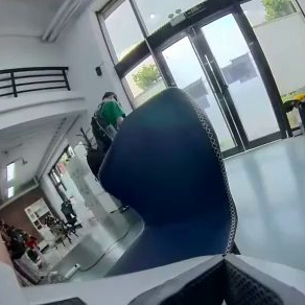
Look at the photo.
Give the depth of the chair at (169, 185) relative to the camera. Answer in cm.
45.2 centimetres.
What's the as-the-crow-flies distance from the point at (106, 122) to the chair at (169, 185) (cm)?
181.2 centimetres.
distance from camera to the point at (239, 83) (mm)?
2244 millimetres.
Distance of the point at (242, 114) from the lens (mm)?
2324 millimetres.
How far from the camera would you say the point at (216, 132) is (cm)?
268.0 centimetres.
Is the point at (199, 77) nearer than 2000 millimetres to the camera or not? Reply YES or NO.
NO.
